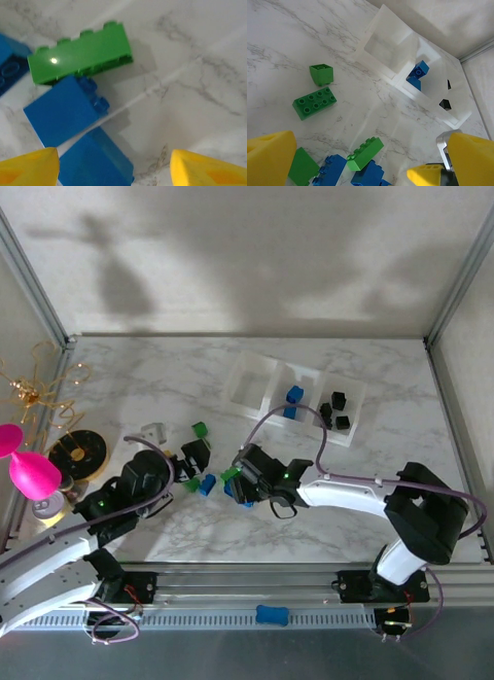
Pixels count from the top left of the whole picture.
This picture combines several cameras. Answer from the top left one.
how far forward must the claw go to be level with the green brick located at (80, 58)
1.6 inches.

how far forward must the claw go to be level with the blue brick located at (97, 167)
0.3 inches.

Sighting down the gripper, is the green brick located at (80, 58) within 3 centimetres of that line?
Nope.

